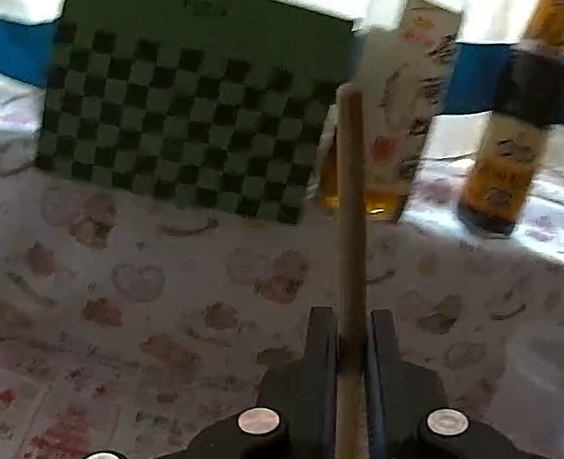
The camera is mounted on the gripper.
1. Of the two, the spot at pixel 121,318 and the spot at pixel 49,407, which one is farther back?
I think the spot at pixel 121,318.
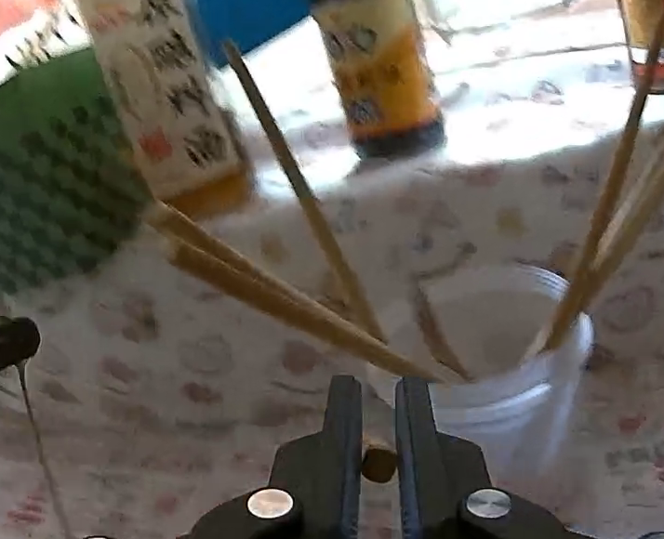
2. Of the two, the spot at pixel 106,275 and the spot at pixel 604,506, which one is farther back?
I think the spot at pixel 106,275.
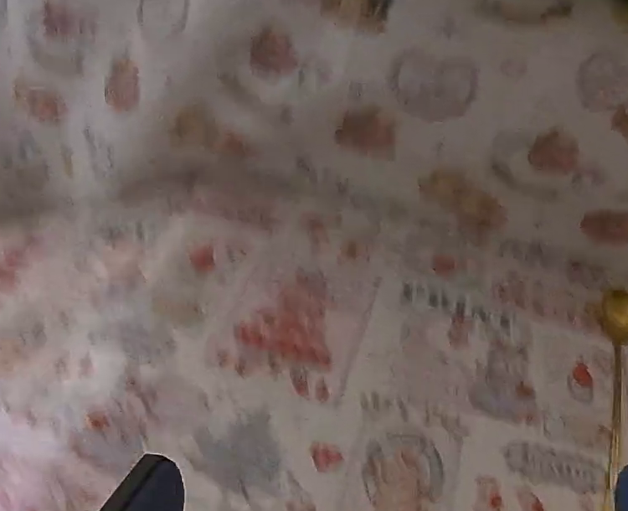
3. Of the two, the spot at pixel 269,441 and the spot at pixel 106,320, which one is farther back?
I think the spot at pixel 106,320.
